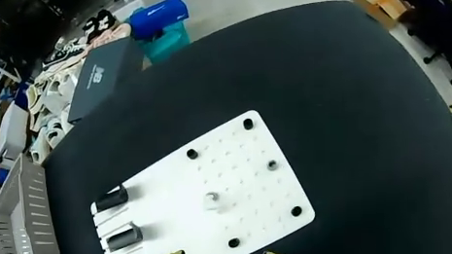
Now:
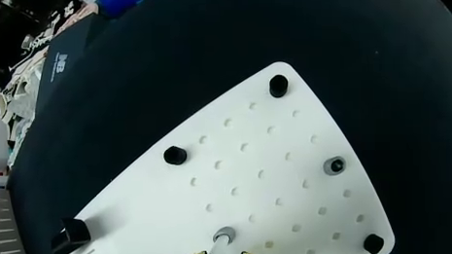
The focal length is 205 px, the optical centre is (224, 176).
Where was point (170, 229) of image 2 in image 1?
[183, 193]
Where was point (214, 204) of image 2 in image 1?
[208, 181]
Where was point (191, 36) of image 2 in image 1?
[207, 88]
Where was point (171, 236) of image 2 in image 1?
[182, 198]
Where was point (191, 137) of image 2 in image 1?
[201, 146]
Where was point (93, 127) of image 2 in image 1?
[139, 133]
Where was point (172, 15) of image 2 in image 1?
[196, 69]
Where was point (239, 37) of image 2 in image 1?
[233, 93]
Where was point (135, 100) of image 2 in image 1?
[170, 122]
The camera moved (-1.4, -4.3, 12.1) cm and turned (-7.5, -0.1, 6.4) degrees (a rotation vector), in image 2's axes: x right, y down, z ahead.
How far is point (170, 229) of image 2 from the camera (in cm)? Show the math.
In image 1: (183, 193)
Lens distortion: small
With the camera's turn undone = (183, 193) rotated by (7.5, 0.1, -6.4) degrees = (184, 171)
Shift in y = 171 − 229 = -58 px
Pixels from centre = 171 − 176 = -5 px
Depth = (focal length × move down − pixels from centre × move ahead) ÷ shift = (205 × (-4.3) − (-5) × 12.1) ÷ (-58) = (-881.5 − (-60.5)) ÷ (-58) = -821 ÷ (-58) = 14.2 cm
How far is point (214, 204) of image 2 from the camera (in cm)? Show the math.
In image 1: (208, 181)
Lens distortion: small
With the camera's turn undone = (208, 181) rotated by (7.5, 0.1, -6.4) degrees = (207, 156)
Shift in y = 156 − 204 = -48 px
Pixels from centre = 156 − 176 = -20 px
Depth = (focal length × move down − pixels from centre × move ahead) ÷ shift = (205 × (-4.3) − (-20) × 12.1) ÷ (-48) = (-881.5 − (-242)) ÷ (-48) = -639.5 ÷ (-48) = 13.3 cm
